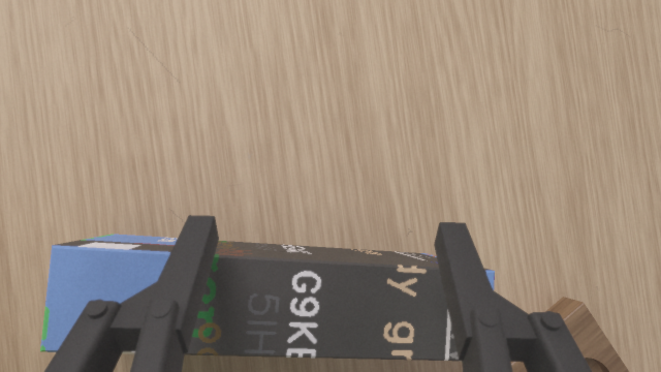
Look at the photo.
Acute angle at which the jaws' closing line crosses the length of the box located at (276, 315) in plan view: 3°
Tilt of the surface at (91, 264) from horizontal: 0°
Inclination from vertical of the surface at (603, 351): 90°
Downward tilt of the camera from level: 80°
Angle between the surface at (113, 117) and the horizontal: 0°
